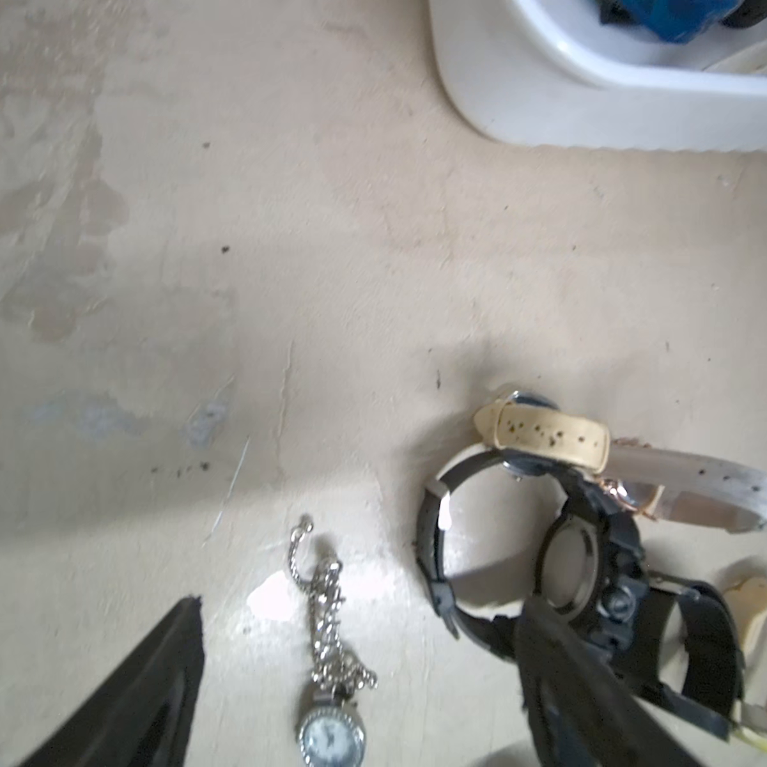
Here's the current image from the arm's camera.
How should the jaws travel relative to themselves to get to the white storage box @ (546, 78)? Say it as you would aloud. Six centimetres to the right; ten centimetres up; ten centimetres forward.
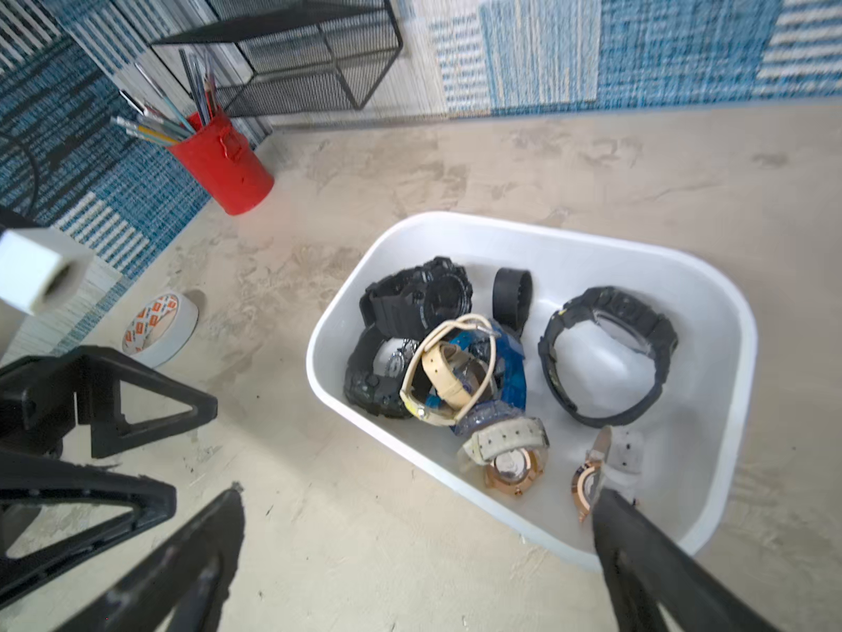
How should the jaws travel relative to themselves to get to the white storage box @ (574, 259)? Say it as you would aloud. Ten centimetres to the right; one centimetre up; seventeen centimetres forward.
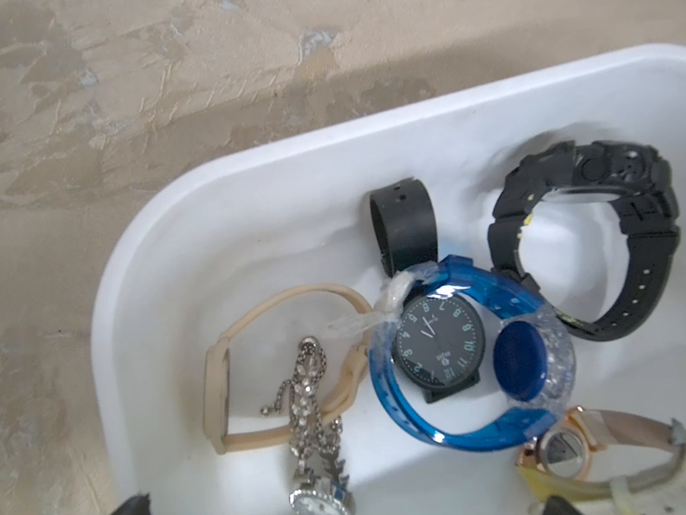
How should the jaws travel relative to themselves to get to the black rubber watch @ (619, 169)? Say it as you would aloud. Ten centimetres to the right; six centimetres up; nine centimetres forward.
